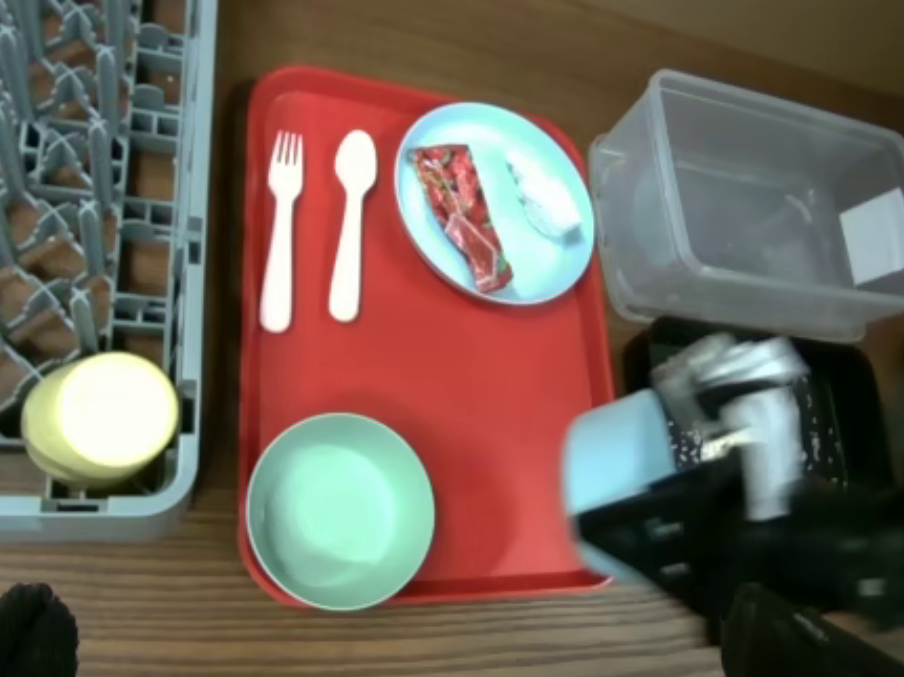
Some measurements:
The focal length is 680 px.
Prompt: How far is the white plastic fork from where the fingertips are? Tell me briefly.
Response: I estimate 431 mm.

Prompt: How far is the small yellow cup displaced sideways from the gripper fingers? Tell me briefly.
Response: Best guess: 143 mm to the left.

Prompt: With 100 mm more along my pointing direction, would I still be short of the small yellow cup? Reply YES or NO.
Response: YES.

